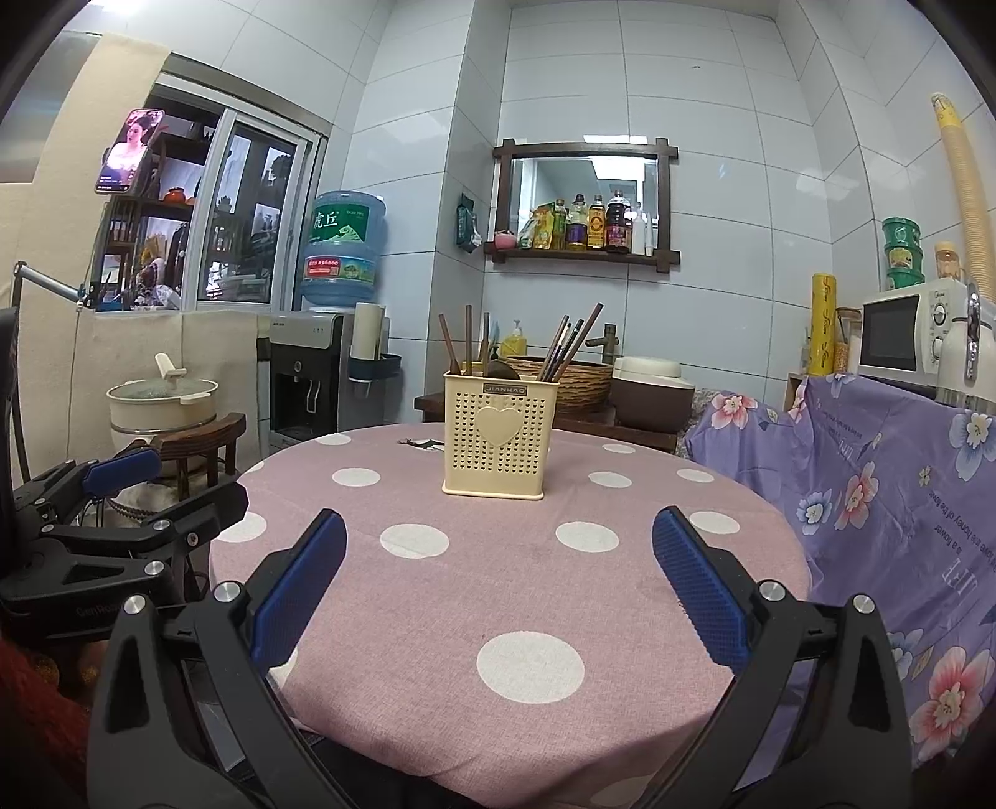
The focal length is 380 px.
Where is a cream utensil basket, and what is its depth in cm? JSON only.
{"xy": [499, 422], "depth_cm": 46.6}
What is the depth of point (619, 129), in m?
1.25
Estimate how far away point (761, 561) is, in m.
0.32
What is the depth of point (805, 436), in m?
0.82
